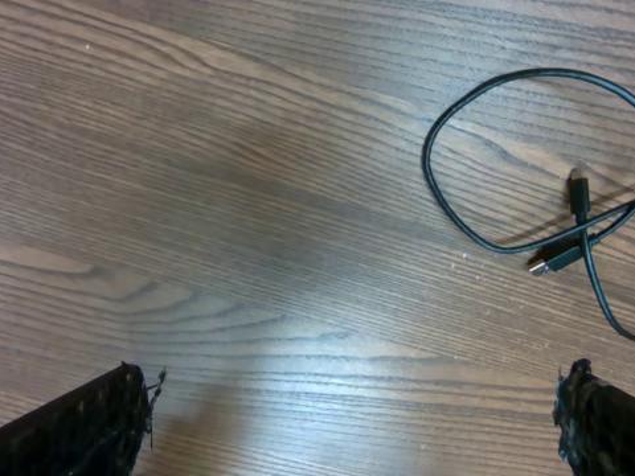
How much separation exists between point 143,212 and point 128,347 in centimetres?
10.2

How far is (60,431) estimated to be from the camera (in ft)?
0.240

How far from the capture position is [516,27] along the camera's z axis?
0.249 m

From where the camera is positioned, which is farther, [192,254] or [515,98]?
[192,254]

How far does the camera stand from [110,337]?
323 millimetres

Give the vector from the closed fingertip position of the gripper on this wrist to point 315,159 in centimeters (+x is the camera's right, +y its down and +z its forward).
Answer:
(-0.9, -8.5, 18.4)

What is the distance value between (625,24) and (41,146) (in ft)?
1.220

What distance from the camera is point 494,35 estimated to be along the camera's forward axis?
251mm

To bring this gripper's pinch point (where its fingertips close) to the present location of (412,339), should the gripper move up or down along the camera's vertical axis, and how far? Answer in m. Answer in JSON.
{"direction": "down", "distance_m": 0.040}

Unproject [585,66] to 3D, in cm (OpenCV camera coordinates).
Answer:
(16.7, -10.7, 25.2)

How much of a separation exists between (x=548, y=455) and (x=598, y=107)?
0.270 m

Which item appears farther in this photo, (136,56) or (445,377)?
(445,377)

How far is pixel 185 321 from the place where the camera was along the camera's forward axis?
1.037ft

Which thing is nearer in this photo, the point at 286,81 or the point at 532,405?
the point at 286,81

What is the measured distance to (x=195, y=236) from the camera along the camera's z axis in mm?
298

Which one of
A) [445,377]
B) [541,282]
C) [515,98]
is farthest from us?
[445,377]

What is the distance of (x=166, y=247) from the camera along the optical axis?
0.990 ft

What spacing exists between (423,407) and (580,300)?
141 millimetres

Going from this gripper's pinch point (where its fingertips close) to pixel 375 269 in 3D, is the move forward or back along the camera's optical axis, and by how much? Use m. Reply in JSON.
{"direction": "forward", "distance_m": 0.201}

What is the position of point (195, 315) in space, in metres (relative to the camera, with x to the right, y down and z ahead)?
(-0.086, 0.055, 0.314)

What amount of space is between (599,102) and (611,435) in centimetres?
25.3

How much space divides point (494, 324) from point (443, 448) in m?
0.113

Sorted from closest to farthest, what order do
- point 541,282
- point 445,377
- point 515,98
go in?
point 515,98 < point 541,282 < point 445,377

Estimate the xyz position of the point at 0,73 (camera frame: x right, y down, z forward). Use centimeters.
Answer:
(-19.1, -10.0, 27.9)

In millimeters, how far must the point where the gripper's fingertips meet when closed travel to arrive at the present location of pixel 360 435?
269

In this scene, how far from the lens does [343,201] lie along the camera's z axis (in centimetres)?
28.5

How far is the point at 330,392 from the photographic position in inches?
12.78
